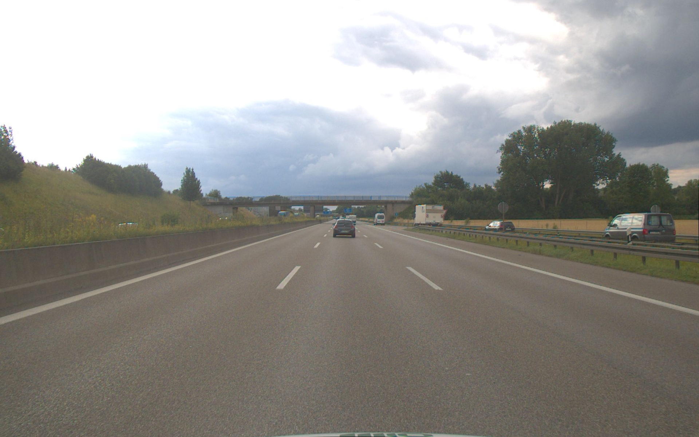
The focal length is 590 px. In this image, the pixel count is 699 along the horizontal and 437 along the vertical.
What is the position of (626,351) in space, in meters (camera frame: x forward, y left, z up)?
(6.99, -3.22, -1.55)

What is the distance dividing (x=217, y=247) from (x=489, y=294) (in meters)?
16.8

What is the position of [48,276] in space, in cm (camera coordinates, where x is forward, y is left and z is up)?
(1133, 591, -114)

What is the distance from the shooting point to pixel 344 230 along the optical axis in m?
44.8

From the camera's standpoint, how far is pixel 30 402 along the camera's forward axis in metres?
5.00

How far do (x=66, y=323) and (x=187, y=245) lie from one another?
13270 mm

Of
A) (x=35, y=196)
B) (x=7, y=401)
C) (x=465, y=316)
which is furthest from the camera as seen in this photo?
(x=35, y=196)

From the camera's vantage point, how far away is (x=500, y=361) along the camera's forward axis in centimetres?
645

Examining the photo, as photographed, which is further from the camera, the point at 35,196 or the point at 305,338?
the point at 35,196

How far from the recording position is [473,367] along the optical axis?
20.3ft

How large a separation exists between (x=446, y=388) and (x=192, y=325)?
14.5 ft

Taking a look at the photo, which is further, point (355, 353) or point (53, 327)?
point (53, 327)

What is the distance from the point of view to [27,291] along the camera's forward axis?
10.4 m

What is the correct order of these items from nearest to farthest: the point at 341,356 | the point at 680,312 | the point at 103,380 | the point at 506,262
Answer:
the point at 103,380, the point at 341,356, the point at 680,312, the point at 506,262

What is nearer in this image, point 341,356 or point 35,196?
point 341,356

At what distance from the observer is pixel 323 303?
35.0 ft

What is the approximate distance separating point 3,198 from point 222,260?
173ft

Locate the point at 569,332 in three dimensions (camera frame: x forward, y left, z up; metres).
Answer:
(8.18, -2.99, -1.56)

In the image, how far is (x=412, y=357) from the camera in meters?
6.59

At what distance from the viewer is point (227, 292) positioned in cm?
1224

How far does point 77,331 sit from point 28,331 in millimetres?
685

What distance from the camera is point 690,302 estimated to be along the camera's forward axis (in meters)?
11.2

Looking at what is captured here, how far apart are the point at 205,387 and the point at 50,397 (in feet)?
4.25
